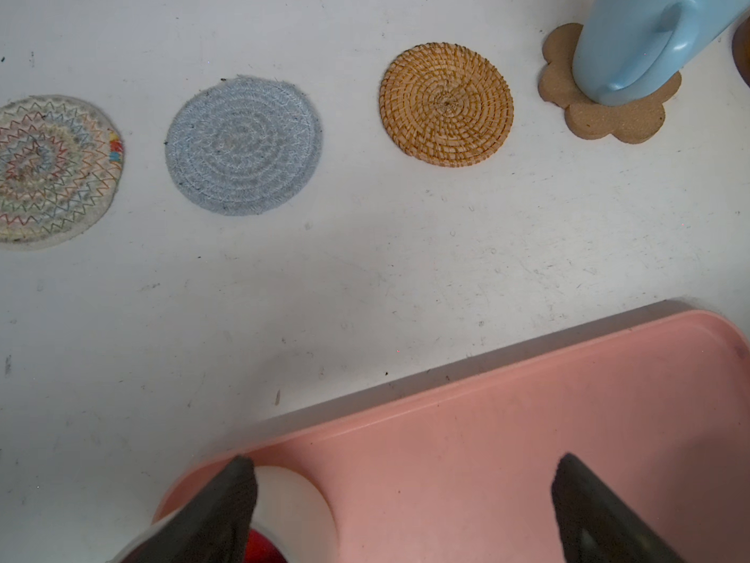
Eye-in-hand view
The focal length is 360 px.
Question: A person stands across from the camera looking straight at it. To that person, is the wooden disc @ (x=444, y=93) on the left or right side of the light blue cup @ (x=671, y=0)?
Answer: right

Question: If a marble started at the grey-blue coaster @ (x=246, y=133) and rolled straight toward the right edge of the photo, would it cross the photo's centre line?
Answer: yes

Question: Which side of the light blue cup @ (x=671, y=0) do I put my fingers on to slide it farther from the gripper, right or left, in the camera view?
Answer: left

